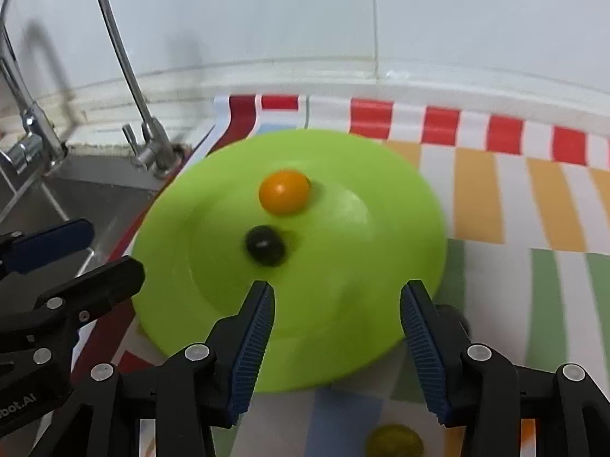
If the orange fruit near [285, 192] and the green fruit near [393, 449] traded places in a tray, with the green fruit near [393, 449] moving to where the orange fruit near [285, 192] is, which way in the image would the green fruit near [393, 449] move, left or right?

Left.

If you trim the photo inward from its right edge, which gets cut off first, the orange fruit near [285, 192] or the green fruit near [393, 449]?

The green fruit.

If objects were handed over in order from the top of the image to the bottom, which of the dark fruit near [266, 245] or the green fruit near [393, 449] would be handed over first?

The dark fruit.

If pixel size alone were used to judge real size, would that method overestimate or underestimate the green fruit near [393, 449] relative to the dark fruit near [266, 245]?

Overestimate.

